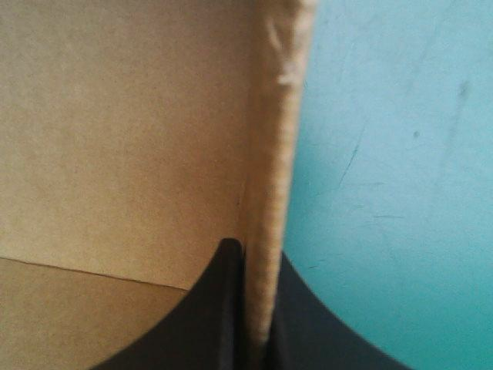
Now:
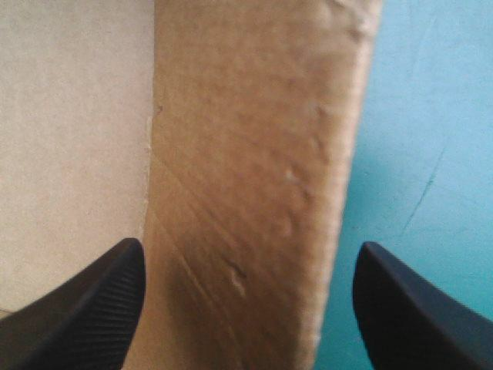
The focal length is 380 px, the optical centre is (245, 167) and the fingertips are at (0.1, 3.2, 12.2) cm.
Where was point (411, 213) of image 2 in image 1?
[344, 172]
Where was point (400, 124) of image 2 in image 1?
[335, 112]
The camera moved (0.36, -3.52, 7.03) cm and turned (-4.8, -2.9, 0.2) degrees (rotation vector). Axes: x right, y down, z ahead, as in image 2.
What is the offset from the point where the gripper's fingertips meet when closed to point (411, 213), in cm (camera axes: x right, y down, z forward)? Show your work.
Same point in image 1: (344, 172)
Lens distortion: small
Without the rotation = (344, 172) rotated by (4.8, 2.9, -0.2) degrees = (365, 140)
Shift in y = 140 - 213 = -73 px
Pixels from centre = 140 - 167 = -27 px
Depth = (focal length * move down - pixels from centre * move ahead) / shift = (380 * (-3.52) - (-27) * 7.03) / (-73) = (-1337.6 - (-189.81)) / (-73) = -1147.79 / (-73) = 15.7 cm
Right of the camera = (x - centre x) * depth / focal length = (411 - 245) * 15.7 / 380 = 6.9 cm
Down from the camera = (y - centre y) * depth / focal length = (213 - 167) * 15.7 / 380 = 1.9 cm
From the fingertips = (right, down, depth) - fingertips = (6.9, 1.9, 15.7) - (0.1, 3.2, 12.2) = (6.8, -1.3, 3.5) cm
Between the fingers? no
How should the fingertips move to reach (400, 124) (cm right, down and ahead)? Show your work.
Same point in image 1: (335, 112)
Lens distortion: small
Without the rotation = (335, 112) rotated by (4.8, 2.9, -0.2) degrees = (357, 78)
Shift in y = 78 - 124 = -46 px
Pixels from centre = 78 - 167 = -89 px
Depth = (focal length * move down - pixels from centre * move ahead) / shift = (380 * (-3.52) - (-89) * 7.03) / (-46) = (-1337.6 - (-625.67)) / (-46) = -711.93 / (-46) = 15.5 cm
Right of the camera = (x - centre x) * depth / focal length = (400 - 245) * 15.5 / 380 = 6.3 cm
Down from the camera = (y - centre y) * depth / focal length = (124 - 167) * 15.5 / 380 = -1.8 cm
From the fingertips = (right, down, depth) - fingertips = (6.3, -1.8, 15.5) - (0.1, 3.2, 12.2) = (6.2, -5.0, 3.3) cm
Between the fingers? no
